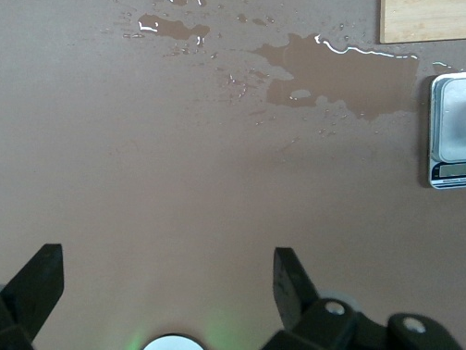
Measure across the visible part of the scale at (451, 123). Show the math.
Physical size: about 20.4 cm
Edges: (456, 73), (456, 187)
Apparent size = 187 - 73 = 114 px
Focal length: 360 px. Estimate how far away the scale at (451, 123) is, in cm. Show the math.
Depth = focal length * physical size / apparent size = 360 * 20.4 / 114 = 64.4 cm
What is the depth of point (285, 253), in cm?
14.0
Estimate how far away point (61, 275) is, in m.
0.155
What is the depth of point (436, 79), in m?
0.600
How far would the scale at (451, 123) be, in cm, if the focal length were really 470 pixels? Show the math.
Depth = focal length * physical size / apparent size = 470 * 20.4 / 114 = 84.1 cm
